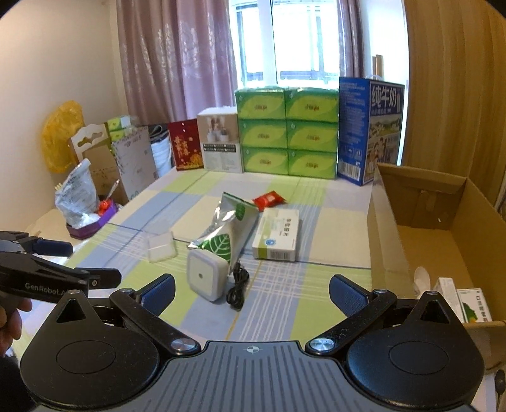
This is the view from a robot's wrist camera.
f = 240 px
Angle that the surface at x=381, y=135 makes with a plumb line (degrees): 1°
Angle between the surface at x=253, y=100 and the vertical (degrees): 3°
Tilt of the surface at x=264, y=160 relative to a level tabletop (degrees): 89°
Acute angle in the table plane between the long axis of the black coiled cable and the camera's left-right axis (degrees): 84°
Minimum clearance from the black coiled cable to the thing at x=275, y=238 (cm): 2.9 centimetres
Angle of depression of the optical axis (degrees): 31°
